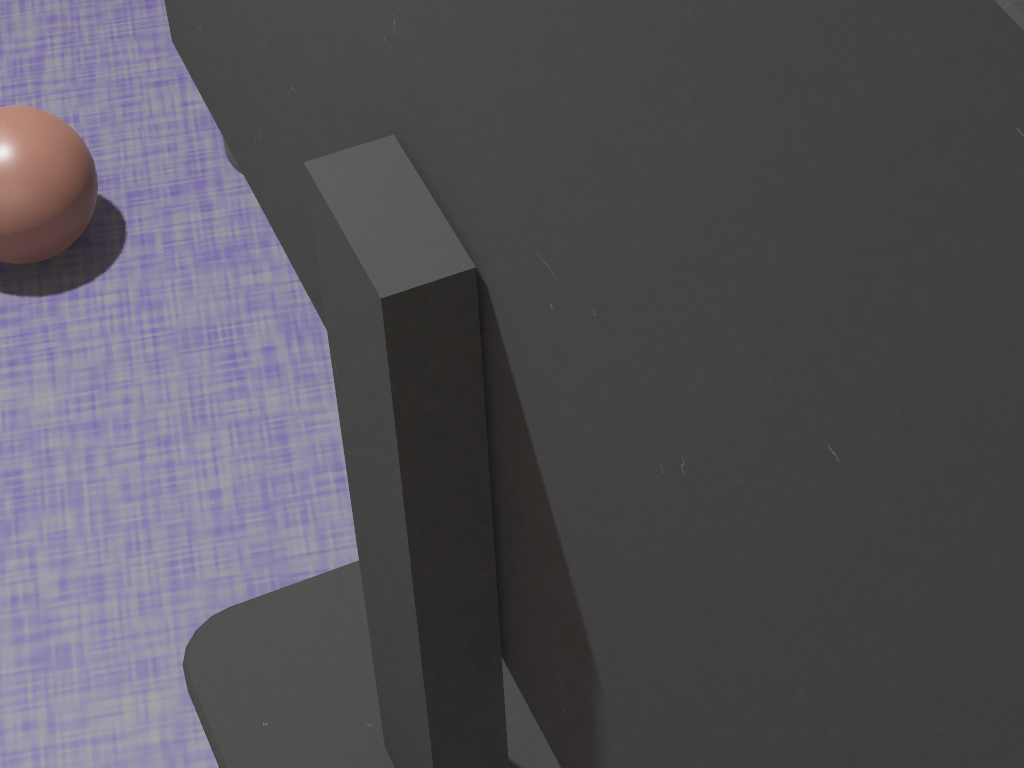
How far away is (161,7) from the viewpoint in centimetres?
107.5

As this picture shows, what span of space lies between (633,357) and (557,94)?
56 mm

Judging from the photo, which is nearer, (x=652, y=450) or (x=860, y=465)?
(x=860, y=465)

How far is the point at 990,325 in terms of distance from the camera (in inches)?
11.90

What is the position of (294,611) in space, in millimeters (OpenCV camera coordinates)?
(-80, 83, 811)

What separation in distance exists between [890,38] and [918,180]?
20mm

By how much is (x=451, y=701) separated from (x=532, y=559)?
0.092m

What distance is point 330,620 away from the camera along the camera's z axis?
808 millimetres

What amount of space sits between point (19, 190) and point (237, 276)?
0.098m

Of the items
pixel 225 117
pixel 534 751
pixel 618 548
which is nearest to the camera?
pixel 618 548

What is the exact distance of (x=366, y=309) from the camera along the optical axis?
21.95 inches

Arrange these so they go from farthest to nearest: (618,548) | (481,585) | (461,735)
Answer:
(461,735) > (481,585) > (618,548)

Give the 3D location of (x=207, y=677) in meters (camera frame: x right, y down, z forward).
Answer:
(-0.109, 0.105, 0.793)

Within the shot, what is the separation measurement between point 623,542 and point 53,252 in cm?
49.2

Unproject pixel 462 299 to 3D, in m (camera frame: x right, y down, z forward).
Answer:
(-0.012, -0.021, 0.549)

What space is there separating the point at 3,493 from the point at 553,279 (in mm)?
437

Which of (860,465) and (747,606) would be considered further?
(747,606)

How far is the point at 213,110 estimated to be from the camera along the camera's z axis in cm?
83.9

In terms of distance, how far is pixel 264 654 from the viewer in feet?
2.621

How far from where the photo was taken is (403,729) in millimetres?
719

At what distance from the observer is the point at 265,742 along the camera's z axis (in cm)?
77.3

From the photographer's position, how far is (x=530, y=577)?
60.2 cm

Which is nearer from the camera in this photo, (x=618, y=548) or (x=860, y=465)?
(x=860, y=465)
